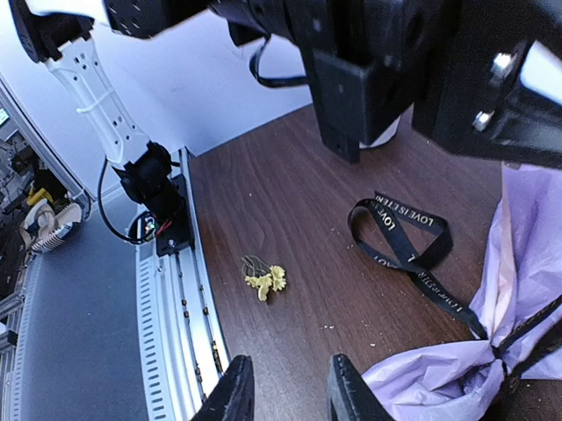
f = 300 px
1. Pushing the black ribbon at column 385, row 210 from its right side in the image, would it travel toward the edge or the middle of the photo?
the middle
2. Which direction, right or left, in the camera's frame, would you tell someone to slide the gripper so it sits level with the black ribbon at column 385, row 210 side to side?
right
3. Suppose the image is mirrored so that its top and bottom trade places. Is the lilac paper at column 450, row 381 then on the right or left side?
right
